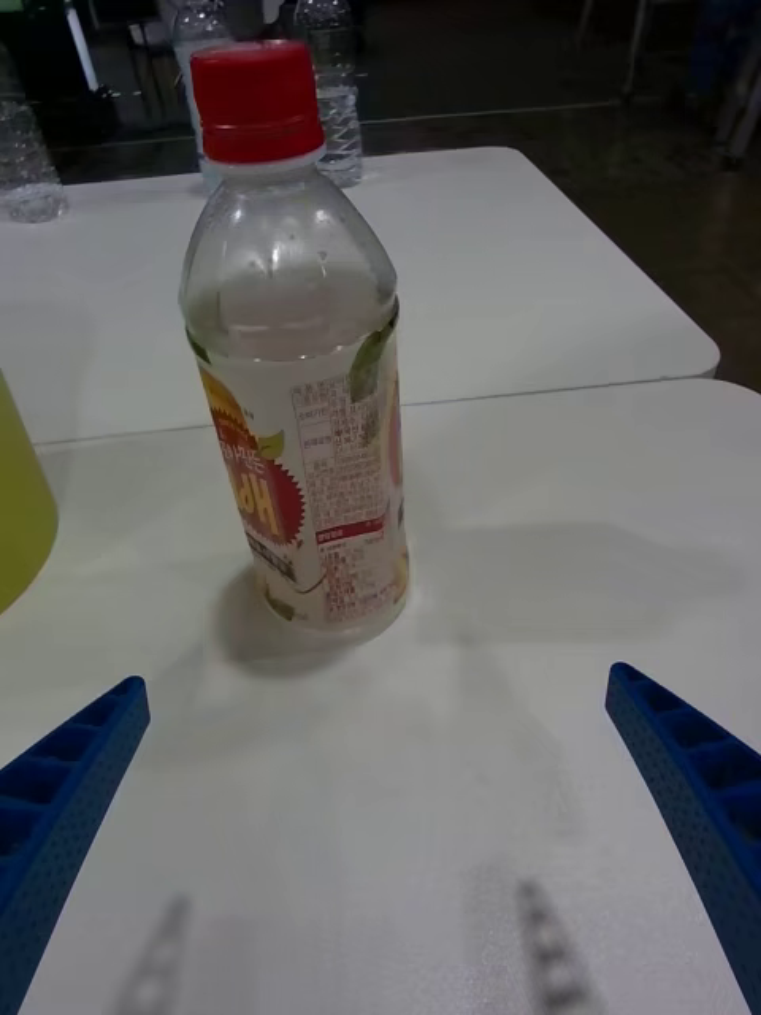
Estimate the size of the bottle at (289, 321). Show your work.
Physical size ≈ 19.6 cm
Endpoints: (279, 41), (301, 625)
Apparent size = √((301 − 279)² + (625 − 41)²) = 584 px
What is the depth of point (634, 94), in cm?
424.2
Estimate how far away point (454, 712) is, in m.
0.246
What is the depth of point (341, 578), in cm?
24.6
